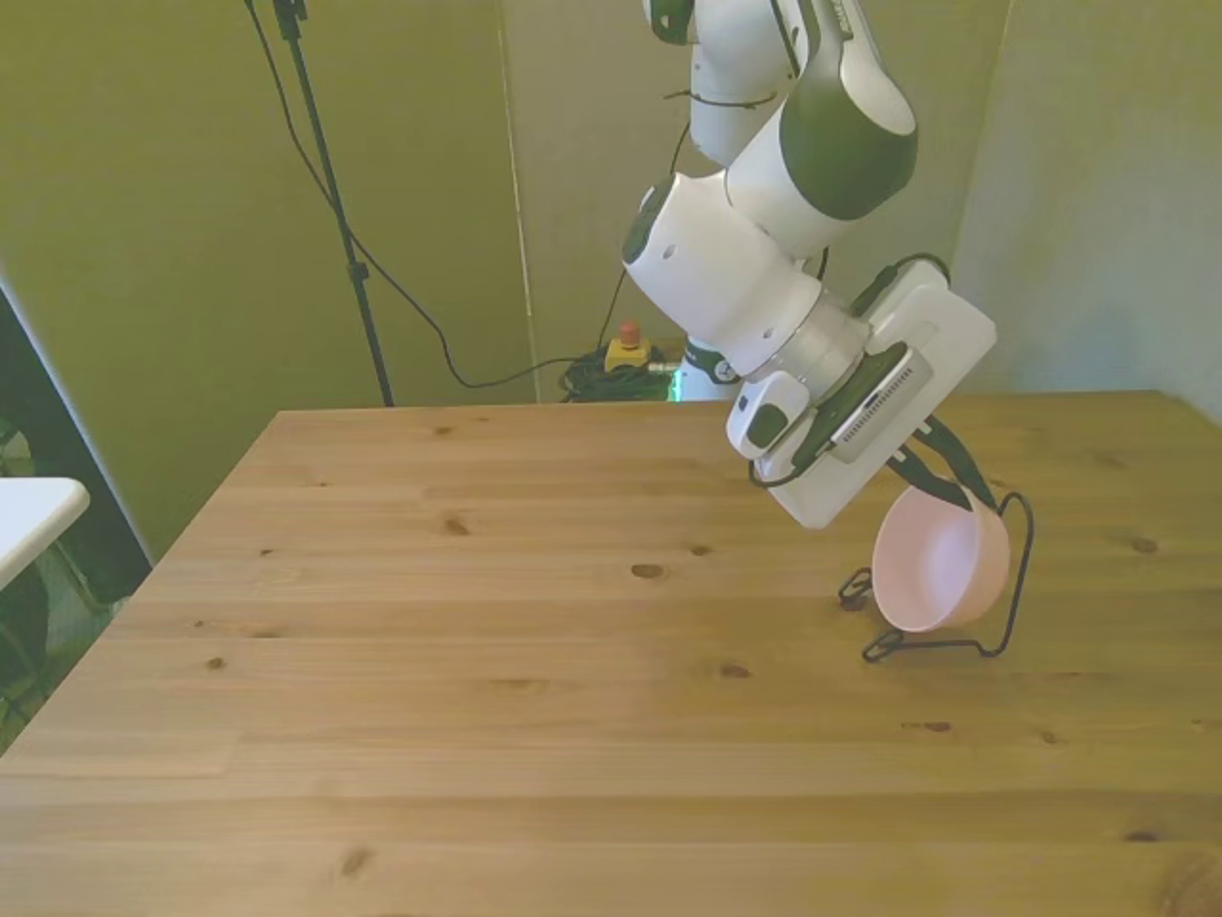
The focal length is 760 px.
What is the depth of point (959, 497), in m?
0.570
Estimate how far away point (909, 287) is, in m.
0.528
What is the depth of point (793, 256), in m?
0.556
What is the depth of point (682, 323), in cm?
53.2
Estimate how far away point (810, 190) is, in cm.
50.0
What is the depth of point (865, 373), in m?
0.530
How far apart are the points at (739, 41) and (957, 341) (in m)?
0.318
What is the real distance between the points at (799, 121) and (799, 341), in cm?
13.9
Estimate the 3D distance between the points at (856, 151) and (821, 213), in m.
0.047
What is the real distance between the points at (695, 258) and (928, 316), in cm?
17.2
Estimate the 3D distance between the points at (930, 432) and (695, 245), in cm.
22.5
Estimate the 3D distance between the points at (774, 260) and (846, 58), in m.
0.138
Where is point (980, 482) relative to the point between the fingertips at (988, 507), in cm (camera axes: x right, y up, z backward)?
-1.4, 2.0, 1.7
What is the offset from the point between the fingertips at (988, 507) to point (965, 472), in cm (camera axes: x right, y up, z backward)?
-2.6, 2.7, 1.8
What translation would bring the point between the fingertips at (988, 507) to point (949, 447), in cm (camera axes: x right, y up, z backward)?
-4.0, 4.5, 2.3
